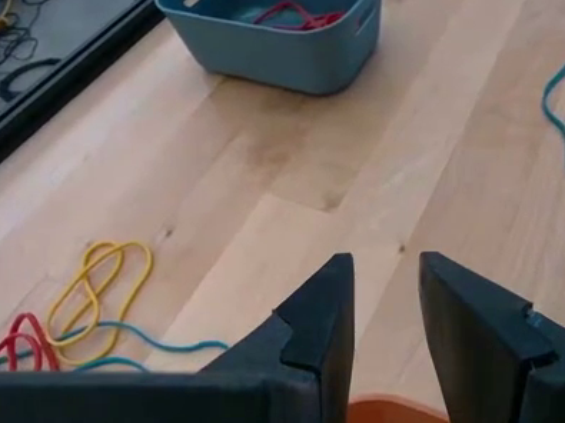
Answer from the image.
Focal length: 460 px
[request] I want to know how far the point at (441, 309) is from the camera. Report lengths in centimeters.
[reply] 8.6cm.
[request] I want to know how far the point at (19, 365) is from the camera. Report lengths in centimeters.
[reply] 26.0cm.
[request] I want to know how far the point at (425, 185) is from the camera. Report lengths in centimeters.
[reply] 26.1cm.
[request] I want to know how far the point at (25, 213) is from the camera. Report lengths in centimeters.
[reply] 32.9cm.
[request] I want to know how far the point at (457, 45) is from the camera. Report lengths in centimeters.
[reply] 32.7cm.
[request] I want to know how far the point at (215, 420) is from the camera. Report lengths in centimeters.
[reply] 3.7cm.
